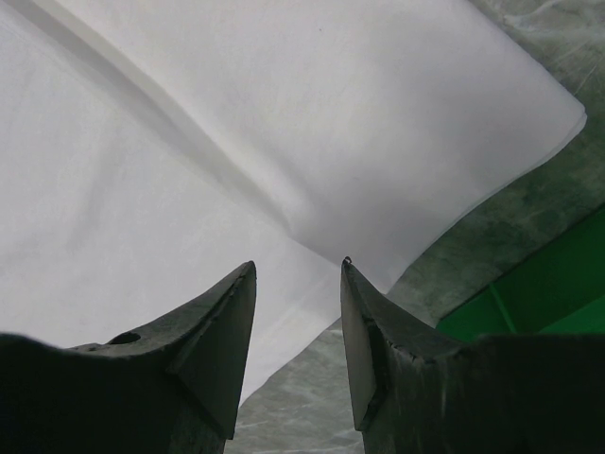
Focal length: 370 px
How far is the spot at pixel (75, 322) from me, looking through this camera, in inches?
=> It's roughly 9.6 inches from the lens.
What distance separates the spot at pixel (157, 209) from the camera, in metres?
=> 0.189 metres, roughly.
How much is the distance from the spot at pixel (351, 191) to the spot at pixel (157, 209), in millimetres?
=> Straight line: 98 millimetres.
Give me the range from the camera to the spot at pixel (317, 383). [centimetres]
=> Maybe 26.1 centimetres.
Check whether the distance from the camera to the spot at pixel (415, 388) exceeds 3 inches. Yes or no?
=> No
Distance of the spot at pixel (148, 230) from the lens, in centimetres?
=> I'd say 19.7 centimetres.
